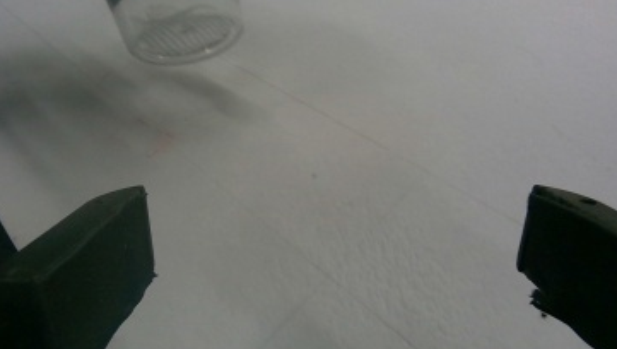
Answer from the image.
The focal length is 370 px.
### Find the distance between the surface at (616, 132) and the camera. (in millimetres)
I'd estimate 248 millimetres.

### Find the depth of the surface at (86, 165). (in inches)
I'd say 10.0 inches.

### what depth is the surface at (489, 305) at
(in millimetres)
It's roughly 183 millimetres from the lens.

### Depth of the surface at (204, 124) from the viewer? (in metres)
It's 0.275 metres away.

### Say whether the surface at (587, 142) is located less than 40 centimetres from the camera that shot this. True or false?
True.

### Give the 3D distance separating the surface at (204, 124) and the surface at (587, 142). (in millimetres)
About 261 millimetres, straight-line.

